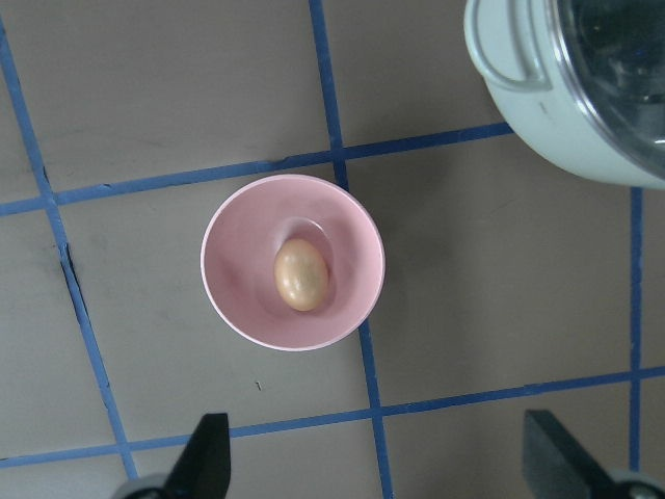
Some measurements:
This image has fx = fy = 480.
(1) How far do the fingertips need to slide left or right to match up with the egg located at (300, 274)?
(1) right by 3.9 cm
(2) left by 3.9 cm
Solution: (2)
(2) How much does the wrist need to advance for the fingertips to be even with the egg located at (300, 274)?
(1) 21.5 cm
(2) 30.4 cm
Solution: (1)
